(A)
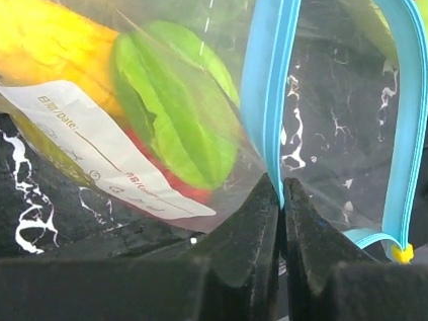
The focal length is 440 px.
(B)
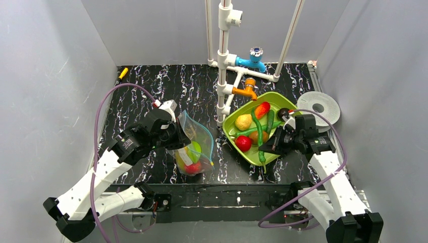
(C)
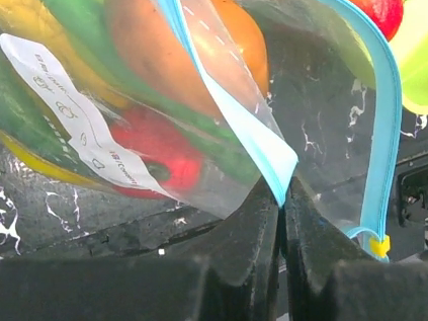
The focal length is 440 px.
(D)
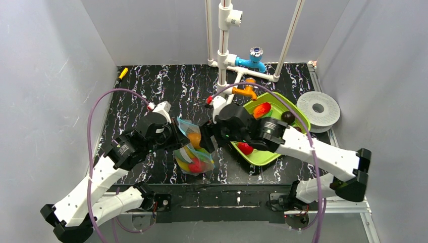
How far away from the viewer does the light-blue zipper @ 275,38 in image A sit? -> 10.4 centimetres.
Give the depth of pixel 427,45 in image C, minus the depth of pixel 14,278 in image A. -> 43.1 centimetres.
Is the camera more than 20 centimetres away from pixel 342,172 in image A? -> Yes.
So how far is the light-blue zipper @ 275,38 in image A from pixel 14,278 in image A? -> 8.4 centimetres.
